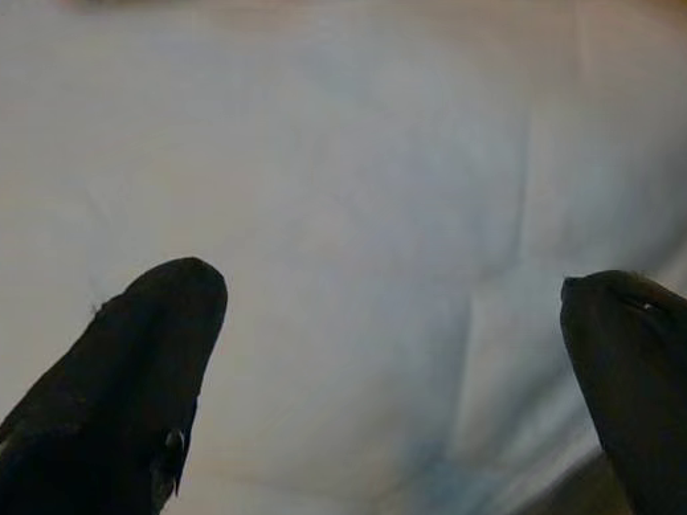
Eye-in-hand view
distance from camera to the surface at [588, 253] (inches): 11
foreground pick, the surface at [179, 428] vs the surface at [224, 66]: surface at [179, 428]
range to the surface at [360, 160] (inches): 12
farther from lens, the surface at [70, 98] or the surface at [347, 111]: surface at [70, 98]
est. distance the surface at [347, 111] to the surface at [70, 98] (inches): 9
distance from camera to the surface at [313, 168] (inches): 12
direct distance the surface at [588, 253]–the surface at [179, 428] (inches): 9
